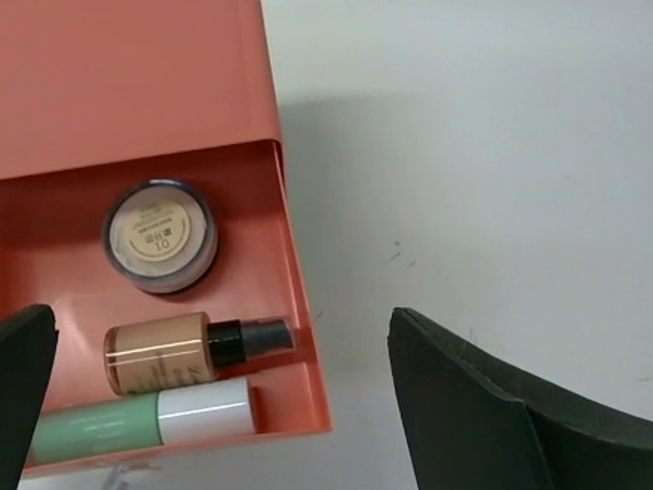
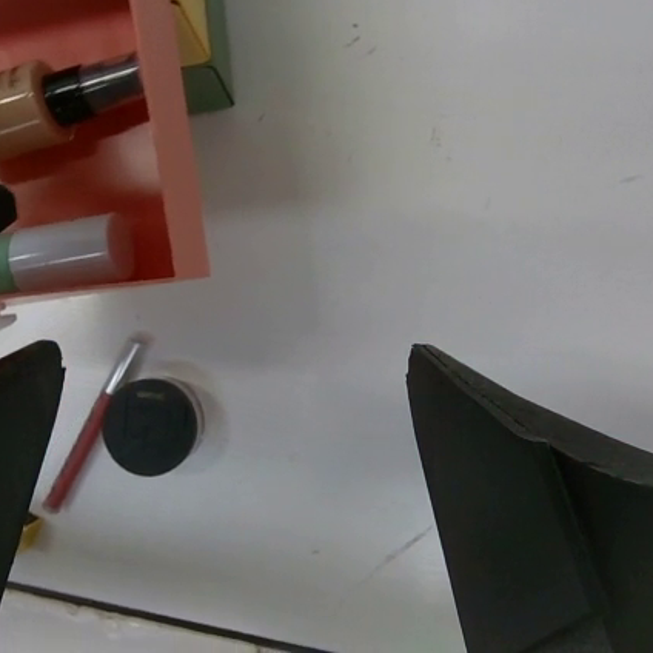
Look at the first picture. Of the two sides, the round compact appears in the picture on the left.
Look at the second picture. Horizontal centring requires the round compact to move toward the right.
